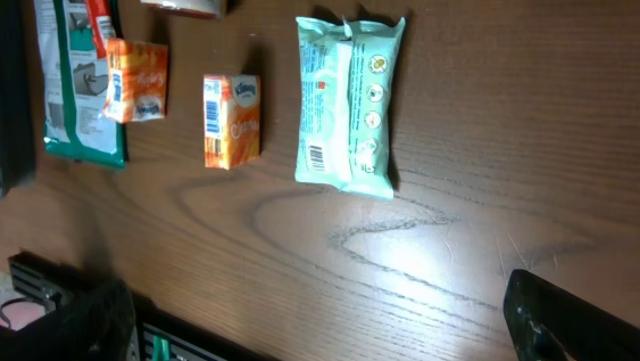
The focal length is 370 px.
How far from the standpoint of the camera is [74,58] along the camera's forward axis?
393 mm

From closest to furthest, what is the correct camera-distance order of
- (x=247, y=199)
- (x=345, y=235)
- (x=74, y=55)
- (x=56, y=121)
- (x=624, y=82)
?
(x=624, y=82), (x=345, y=235), (x=247, y=199), (x=74, y=55), (x=56, y=121)

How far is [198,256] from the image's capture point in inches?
16.07

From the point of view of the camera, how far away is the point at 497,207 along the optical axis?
0.264m

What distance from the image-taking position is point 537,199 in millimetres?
252

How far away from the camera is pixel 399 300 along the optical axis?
1.036ft

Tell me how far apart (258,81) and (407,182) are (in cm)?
15.0

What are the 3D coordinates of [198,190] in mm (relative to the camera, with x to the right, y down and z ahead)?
(-127, 11, 384)

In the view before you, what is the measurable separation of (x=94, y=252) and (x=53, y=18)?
295mm

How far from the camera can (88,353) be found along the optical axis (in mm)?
81

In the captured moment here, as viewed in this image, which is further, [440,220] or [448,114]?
[440,220]

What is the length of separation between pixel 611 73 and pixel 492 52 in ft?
0.217

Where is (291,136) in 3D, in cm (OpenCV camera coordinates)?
(-2.5, -3.9, 32.1)

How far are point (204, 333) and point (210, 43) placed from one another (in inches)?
12.78

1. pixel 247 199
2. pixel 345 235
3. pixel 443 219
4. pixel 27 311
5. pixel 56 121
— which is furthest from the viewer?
pixel 27 311

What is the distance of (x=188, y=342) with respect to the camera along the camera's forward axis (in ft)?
1.393

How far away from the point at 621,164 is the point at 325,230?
21.3cm

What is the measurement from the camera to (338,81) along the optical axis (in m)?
0.262

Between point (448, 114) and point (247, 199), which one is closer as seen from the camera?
point (448, 114)

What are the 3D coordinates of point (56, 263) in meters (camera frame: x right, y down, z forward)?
(-0.397, 0.125, 0.544)

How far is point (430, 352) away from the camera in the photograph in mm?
315

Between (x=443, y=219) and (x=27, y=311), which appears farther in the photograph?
(x=27, y=311)

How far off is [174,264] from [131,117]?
0.593 ft
